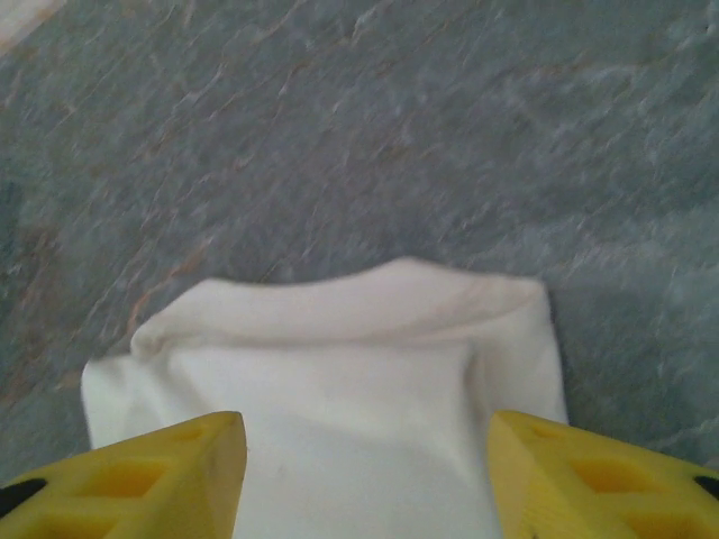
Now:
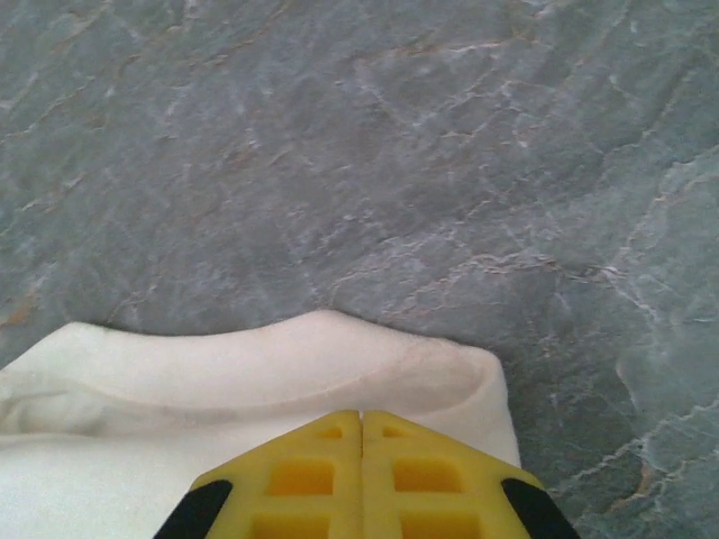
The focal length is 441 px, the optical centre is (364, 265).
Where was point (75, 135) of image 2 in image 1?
[250, 123]
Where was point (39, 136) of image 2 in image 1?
[219, 123]
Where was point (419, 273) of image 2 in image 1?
[547, 256]
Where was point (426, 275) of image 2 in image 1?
[553, 258]
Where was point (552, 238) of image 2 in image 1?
[672, 235]
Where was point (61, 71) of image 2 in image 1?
[242, 71]
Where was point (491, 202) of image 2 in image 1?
[617, 202]
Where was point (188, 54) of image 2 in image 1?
[354, 63]
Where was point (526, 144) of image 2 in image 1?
[655, 155]
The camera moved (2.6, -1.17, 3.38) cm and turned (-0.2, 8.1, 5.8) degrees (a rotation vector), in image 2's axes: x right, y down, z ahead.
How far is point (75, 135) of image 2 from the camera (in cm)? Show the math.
Same point in image 1: (250, 123)
Lens distortion: small
With the camera's turn undone = (250, 123) rotated by (0.2, -8.1, -5.8) degrees = (165, 130)
Parallax in x = 165 - 75 = 90 px
Pixels from centre = 165 - 364 = -199 px
Depth = (focal length × move right - pixels from centre × move ahead) / parallax = (441 × 2.6 - (-199) × 3.38) / 90 = (1146.6 - (-672.62)) / 90 = 1819.22 / 90 = 20.2 cm
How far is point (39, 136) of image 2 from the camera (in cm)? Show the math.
Same point in image 1: (219, 123)
Lens distortion: small
With the camera's turn undone = (219, 123) rotated by (0.2, -8.1, -5.8) degrees = (131, 132)
Parallax in x = 131 - 39 = 92 px
Pixels from centre = 131 - 364 = -233 px
Depth = (focal length × move right - pixels from centre × move ahead) / parallax = (441 × 2.6 - (-233) × 3.38) / 92 = (1146.6 - (-787.54)) / 92 = 1934.14 / 92 = 21.0 cm
